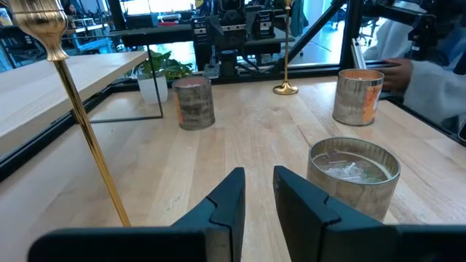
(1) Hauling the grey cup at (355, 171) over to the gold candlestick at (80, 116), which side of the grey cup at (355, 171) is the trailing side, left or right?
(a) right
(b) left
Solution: (a)
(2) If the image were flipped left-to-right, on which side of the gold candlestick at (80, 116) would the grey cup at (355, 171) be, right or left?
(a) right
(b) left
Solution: (b)
